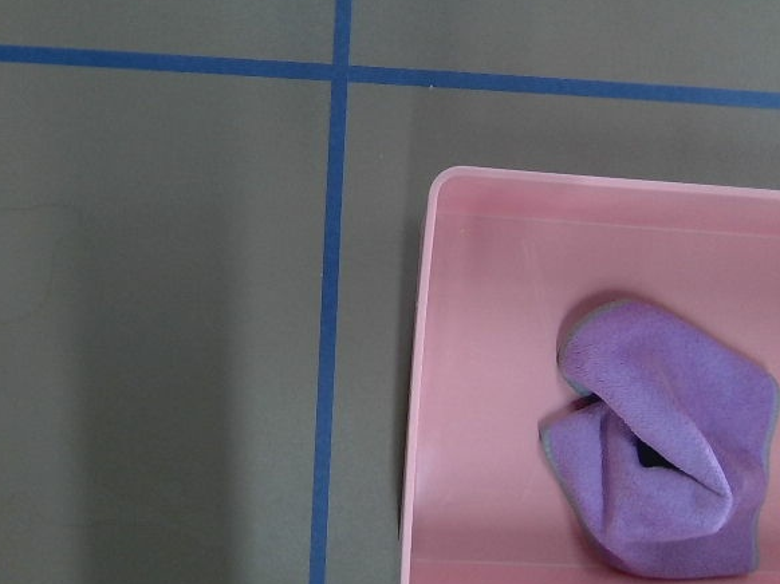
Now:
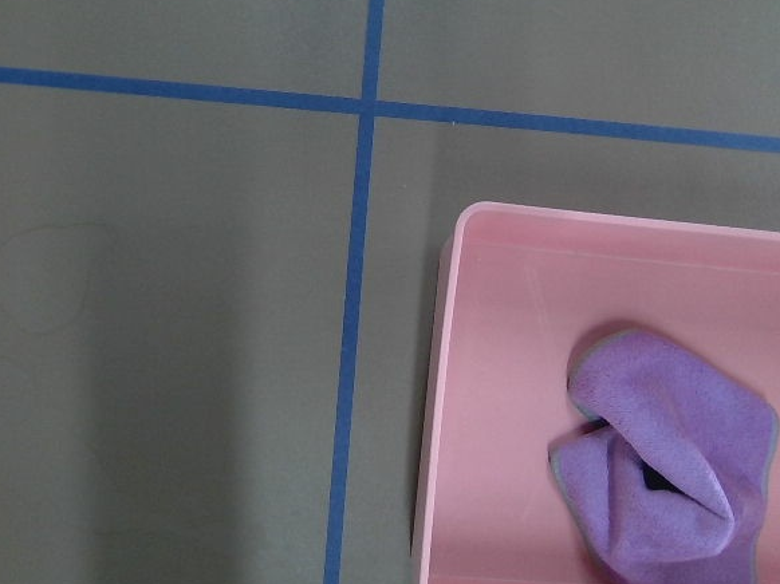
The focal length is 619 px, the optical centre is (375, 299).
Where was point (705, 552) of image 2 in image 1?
[703, 530]
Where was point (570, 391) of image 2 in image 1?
[560, 366]
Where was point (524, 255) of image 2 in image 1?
[509, 225]
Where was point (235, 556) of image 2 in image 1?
[217, 545]
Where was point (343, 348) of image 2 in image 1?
[322, 328]
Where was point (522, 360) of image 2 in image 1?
[509, 336]
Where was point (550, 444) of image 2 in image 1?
[540, 421]
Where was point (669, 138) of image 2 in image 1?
[660, 97]
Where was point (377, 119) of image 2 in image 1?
[350, 86]
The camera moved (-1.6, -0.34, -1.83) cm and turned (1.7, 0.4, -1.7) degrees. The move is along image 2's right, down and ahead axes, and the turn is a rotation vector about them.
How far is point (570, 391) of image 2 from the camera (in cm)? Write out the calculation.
Match in image 1: (560, 366)
Lens distortion: small
Without the rotation = (560, 366) rotated by (-1.7, -0.4, 1.7) degrees = (554, 390)
Parallax in x = 554 - 570 = -16 px
Pixels from centre = 554 - 375 = 179 px
Depth = (focal length * move right - pixels from centre * move ahead) / parallax = (619 * (-1.6) - 179 * (-1.83)) / (-16) = (-990.4 - (-327.57)) / (-16) = -662.83 / (-16) = 41.4 cm
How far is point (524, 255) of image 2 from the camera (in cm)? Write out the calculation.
Match in image 1: (509, 225)
Lens distortion: small
Without the rotation = (509, 225) rotated by (-1.7, -0.4, 1.7) degrees = (506, 248)
Parallax in x = 506 - 524 = -18 px
Pixels from centre = 506 - 375 = 131 px
Depth = (focal length * move right - pixels from centre * move ahead) / parallax = (619 * (-1.6) - 131 * (-1.83)) / (-18) = (-990.4 - (-239.73)) / (-18) = -750.67 / (-18) = 41.7 cm
